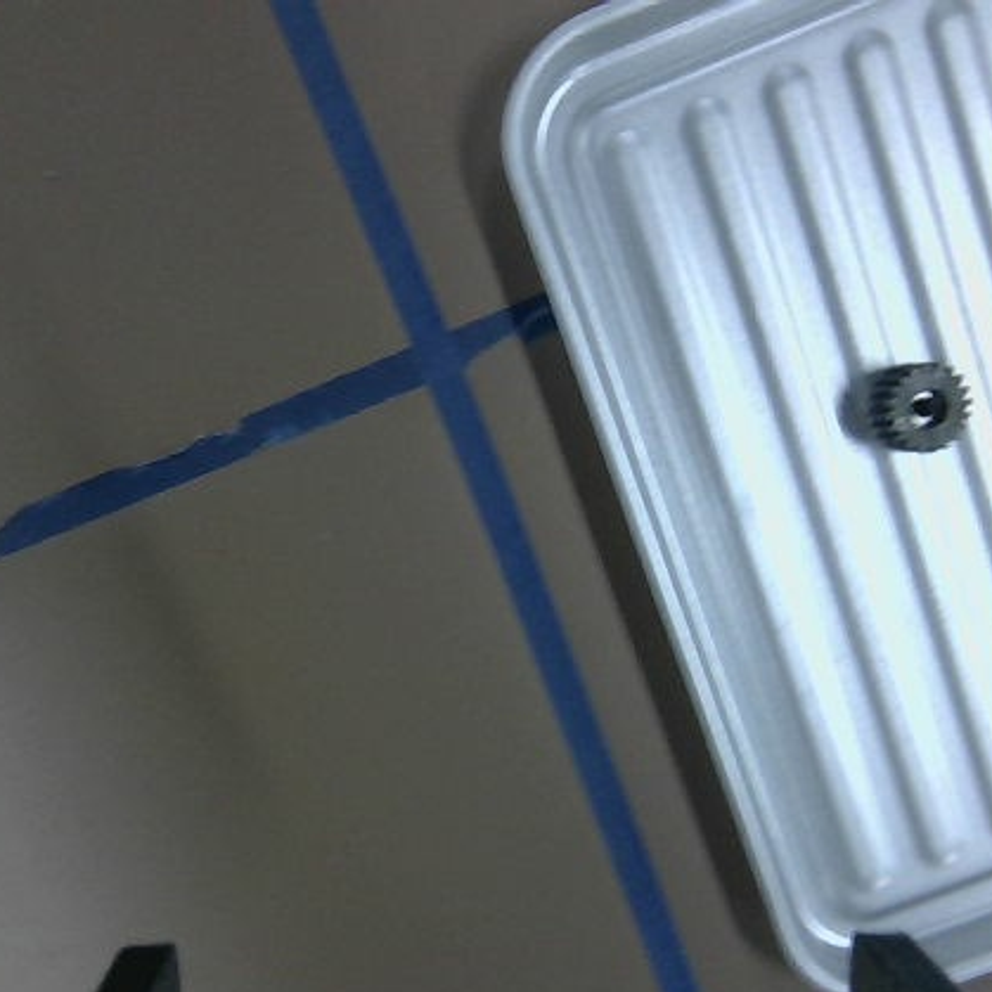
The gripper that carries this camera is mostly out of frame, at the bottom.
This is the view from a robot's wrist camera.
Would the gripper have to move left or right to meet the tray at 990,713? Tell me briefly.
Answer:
Right!
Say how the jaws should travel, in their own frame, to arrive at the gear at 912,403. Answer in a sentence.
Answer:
Move the gripper 10cm right, 9cm up and 11cm forward.
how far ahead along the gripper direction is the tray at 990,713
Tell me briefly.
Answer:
The tray at 990,713: 13cm.
